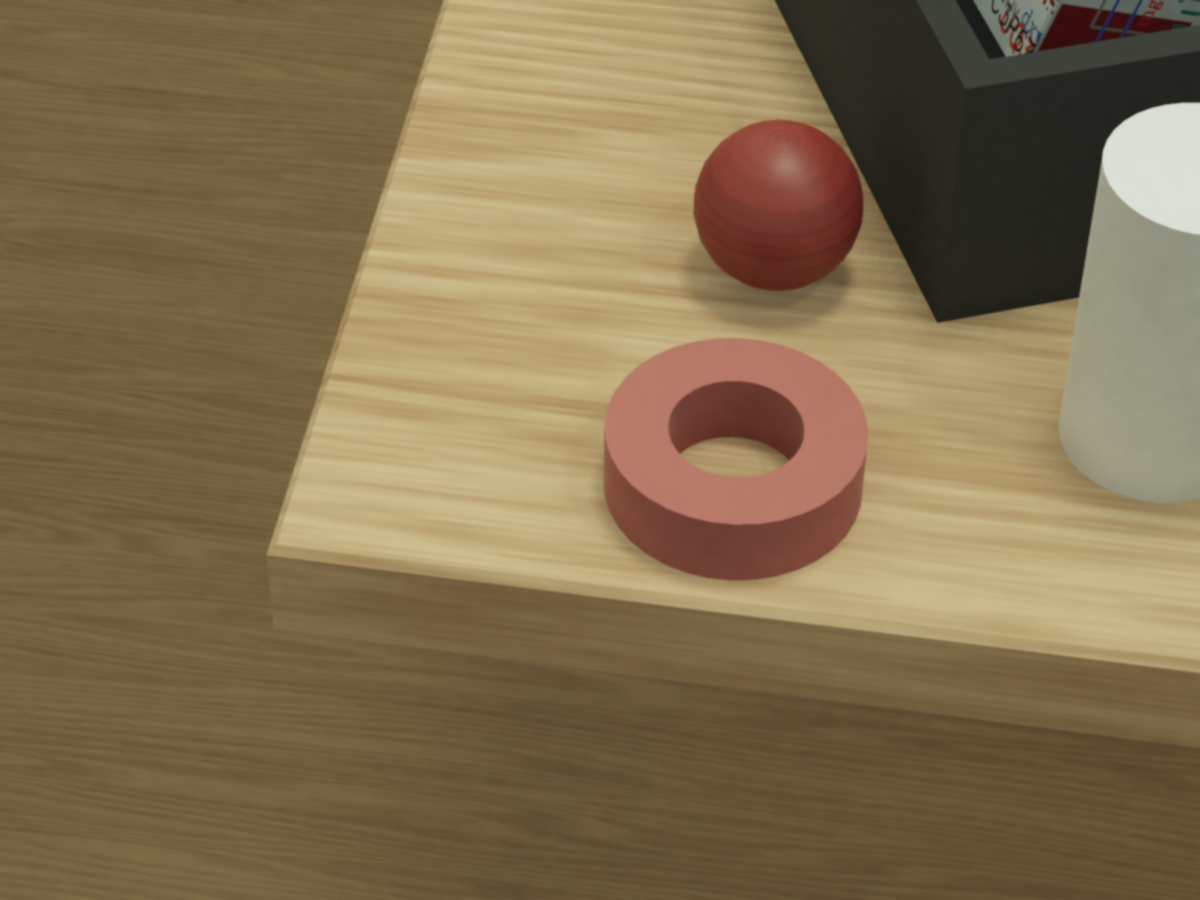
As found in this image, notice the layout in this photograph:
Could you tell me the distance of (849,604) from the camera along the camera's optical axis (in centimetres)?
71.0

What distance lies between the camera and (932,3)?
0.75 m

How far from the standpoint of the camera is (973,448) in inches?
29.36

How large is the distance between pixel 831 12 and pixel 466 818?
723 millimetres

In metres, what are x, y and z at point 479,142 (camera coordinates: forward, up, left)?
(0.824, 0.082, 0.032)

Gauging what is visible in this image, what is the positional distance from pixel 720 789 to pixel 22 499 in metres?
0.41

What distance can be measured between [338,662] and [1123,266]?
892mm

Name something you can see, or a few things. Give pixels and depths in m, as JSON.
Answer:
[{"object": "ball", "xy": [778, 205], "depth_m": 0.754}]

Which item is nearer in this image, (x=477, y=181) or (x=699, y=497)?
(x=699, y=497)

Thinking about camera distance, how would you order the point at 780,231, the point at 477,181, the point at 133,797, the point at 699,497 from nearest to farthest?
the point at 699,497 → the point at 780,231 → the point at 477,181 → the point at 133,797

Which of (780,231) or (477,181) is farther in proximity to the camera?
(477,181)

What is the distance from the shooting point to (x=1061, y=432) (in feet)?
2.45

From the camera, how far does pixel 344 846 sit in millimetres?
1456

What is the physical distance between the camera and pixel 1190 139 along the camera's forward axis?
2.285 ft

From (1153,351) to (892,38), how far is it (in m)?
0.12

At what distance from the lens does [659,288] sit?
785 millimetres

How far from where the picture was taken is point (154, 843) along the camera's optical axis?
1.46 m

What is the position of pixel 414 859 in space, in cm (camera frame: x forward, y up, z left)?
(145.1, -19.2, 8.7)
